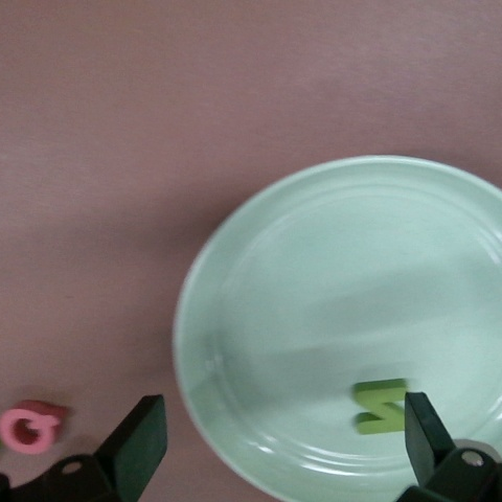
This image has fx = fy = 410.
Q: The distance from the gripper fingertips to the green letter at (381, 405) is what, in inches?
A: Something like 3.3in.
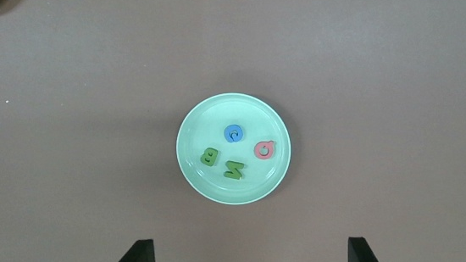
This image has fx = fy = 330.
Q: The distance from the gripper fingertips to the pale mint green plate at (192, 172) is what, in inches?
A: Something like 17.4in.
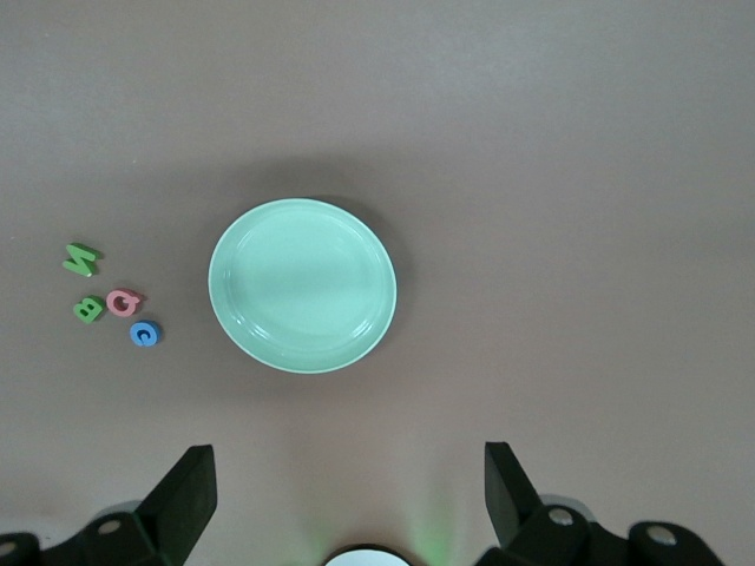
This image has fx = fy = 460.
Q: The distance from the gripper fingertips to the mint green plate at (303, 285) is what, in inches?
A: Something like 13.8in.
